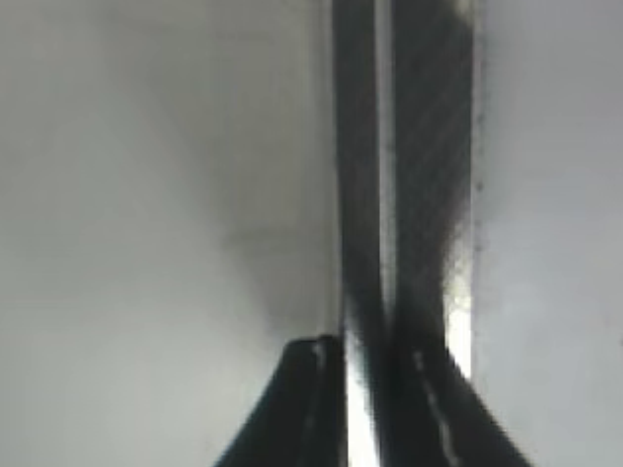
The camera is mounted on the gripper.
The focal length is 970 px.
### From this vantage point, how far off is the point at (307,38)?
11.0 centimetres.

### If I'm looking through this camera, how far away is the point at (76,76)?
11.2 centimetres.

### depth of the point at (204,380)
13.1 centimetres.

